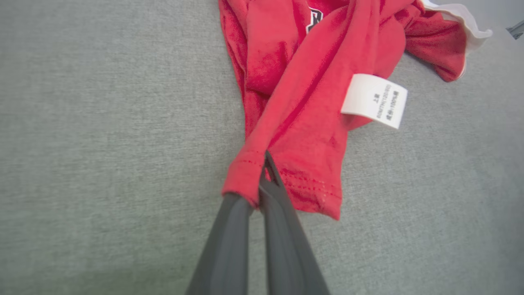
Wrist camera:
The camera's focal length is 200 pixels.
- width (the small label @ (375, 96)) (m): 0.032
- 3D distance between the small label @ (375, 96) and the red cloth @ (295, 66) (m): 0.049
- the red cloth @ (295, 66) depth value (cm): 11.9
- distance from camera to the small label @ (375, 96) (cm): 11.4
